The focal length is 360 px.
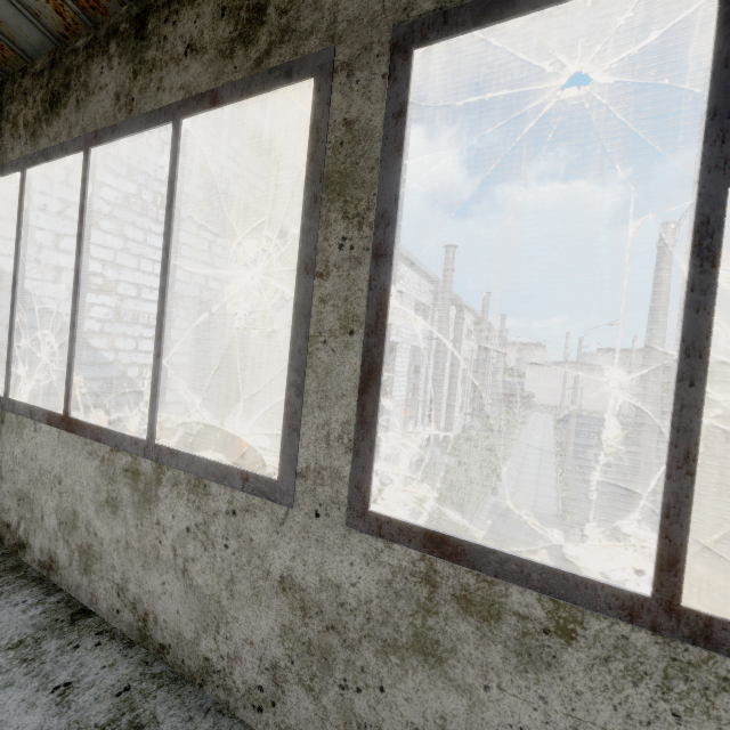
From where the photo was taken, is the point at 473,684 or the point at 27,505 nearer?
the point at 473,684

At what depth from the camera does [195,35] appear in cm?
151

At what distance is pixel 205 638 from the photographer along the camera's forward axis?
1.40 m

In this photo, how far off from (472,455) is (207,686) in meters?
24.9

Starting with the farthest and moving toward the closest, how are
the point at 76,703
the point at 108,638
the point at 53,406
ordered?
1. the point at 53,406
2. the point at 108,638
3. the point at 76,703

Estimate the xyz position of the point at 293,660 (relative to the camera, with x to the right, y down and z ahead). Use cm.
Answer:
(-24, 98, 121)

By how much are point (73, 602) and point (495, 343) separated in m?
50.8

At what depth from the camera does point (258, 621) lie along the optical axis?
50.5 inches

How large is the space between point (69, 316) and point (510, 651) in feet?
23.8

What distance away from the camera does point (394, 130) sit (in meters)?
1.10

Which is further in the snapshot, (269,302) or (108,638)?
(269,302)

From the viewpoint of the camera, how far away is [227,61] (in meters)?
1.42

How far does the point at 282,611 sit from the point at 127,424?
6.97m

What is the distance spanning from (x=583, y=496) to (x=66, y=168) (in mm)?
22648

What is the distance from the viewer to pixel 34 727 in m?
1.22

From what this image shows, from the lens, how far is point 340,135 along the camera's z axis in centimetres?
118

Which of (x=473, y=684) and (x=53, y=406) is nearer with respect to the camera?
(x=473, y=684)

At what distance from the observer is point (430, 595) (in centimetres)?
101

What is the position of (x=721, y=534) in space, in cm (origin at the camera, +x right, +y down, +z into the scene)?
(1509, 717, 1545)

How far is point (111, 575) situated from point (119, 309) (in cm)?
611

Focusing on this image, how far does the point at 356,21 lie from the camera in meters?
1.16

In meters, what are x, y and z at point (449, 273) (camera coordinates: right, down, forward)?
(4.95, -5.35, 21.27)

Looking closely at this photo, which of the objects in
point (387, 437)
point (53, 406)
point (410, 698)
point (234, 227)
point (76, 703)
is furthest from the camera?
point (387, 437)
